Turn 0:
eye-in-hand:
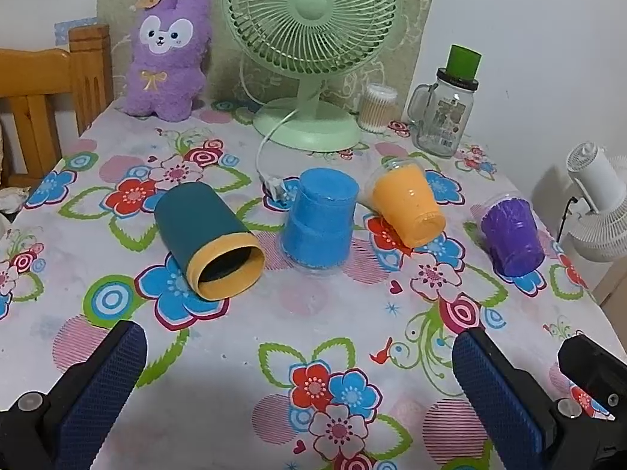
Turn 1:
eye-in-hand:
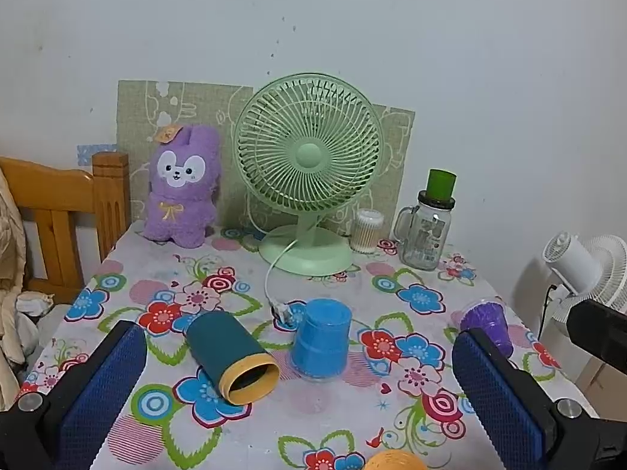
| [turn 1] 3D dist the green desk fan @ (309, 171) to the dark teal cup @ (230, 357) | 278 mm. |
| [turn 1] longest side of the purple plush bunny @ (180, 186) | 226 mm. |
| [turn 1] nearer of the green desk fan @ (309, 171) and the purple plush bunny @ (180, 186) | The green desk fan. |
